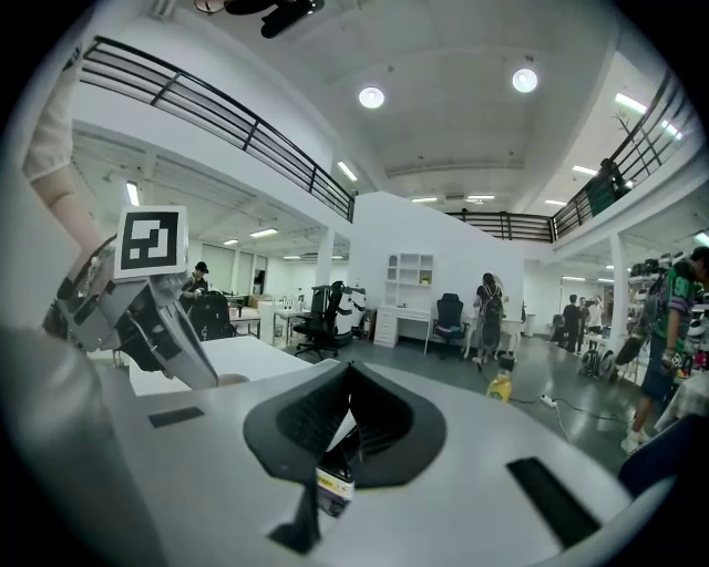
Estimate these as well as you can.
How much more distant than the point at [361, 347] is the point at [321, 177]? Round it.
around 0.5 m
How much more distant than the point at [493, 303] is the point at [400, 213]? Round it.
around 1.5 m
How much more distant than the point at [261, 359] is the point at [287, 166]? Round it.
around 2.2 m
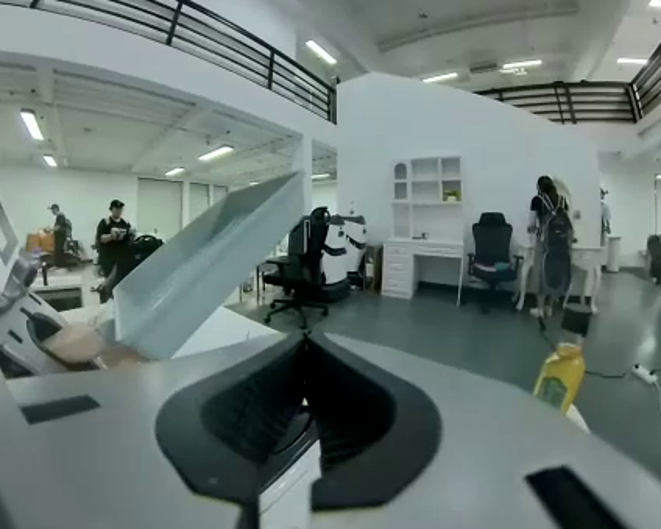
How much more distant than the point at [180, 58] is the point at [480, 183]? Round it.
around 1.1 m
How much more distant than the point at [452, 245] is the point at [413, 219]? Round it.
around 0.5 m
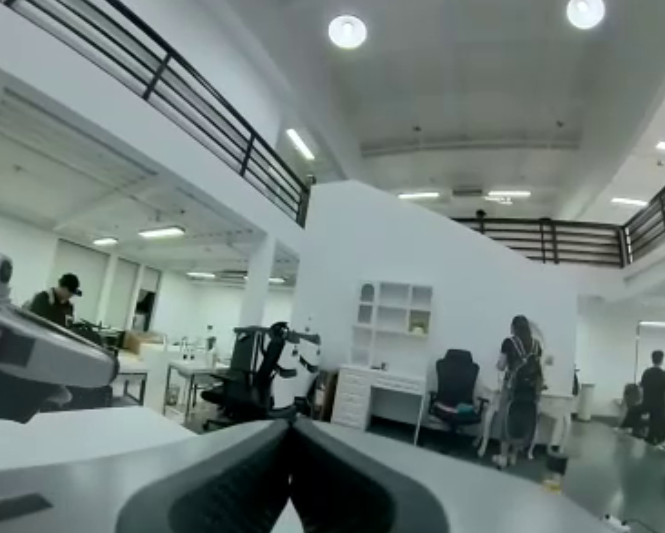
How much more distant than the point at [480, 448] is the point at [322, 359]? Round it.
around 1.1 m
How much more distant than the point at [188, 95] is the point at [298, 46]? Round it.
around 1.5 m
